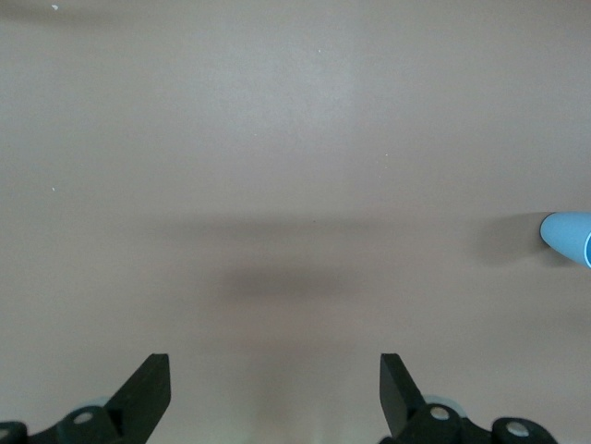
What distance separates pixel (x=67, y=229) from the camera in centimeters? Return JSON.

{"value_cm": 54.9}

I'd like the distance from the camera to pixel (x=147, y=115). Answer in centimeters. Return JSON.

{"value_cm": 51.0}

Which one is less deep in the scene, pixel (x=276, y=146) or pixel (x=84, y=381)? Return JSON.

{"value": "pixel (x=276, y=146)"}

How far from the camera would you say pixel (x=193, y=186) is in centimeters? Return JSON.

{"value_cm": 53.7}

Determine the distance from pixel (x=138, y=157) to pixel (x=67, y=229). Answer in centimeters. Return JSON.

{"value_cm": 16.3}

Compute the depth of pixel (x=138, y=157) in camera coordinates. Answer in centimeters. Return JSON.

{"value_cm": 52.5}

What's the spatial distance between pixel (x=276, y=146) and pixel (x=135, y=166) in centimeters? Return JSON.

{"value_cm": 21.2}

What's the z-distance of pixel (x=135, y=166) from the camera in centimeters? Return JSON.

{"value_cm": 52.8}

